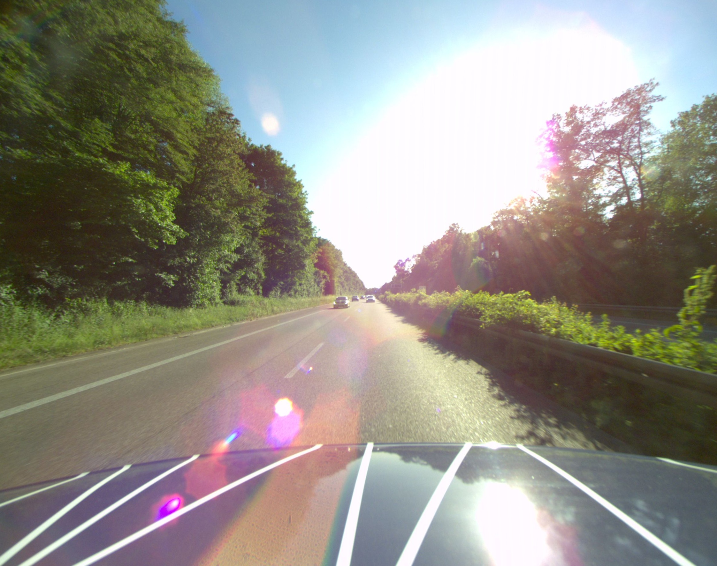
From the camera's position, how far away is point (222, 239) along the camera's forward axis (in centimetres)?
2020

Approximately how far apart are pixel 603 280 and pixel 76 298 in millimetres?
34291

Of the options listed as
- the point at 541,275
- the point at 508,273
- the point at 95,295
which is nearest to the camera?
the point at 95,295

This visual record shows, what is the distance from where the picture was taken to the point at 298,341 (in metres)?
10.8

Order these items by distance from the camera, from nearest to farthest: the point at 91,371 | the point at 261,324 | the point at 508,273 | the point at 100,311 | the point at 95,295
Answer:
the point at 91,371 → the point at 100,311 → the point at 95,295 → the point at 261,324 → the point at 508,273

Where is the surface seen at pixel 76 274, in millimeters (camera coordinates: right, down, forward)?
(-12430, -352, 13509)

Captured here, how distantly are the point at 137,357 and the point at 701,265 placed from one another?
1118 inches

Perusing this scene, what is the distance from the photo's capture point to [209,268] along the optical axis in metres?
19.6

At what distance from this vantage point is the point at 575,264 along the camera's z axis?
2665 cm

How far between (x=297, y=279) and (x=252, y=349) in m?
36.8

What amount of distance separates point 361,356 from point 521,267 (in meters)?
40.4

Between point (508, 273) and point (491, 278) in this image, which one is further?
point (491, 278)

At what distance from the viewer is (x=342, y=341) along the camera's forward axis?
10490 millimetres

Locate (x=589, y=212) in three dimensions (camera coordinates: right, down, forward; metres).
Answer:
(26.56, -8.01, 32.63)

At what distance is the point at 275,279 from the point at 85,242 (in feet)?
84.2

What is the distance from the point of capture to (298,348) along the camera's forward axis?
9.35 meters

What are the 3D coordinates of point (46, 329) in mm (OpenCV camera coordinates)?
(-10536, 1603, 10290)

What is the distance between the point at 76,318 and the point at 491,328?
15408 millimetres

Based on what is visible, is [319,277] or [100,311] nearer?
[100,311]

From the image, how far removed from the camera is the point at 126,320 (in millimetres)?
13468

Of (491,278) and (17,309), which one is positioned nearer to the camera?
(17,309)

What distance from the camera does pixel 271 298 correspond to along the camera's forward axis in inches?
1386

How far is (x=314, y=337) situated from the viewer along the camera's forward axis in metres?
11.7
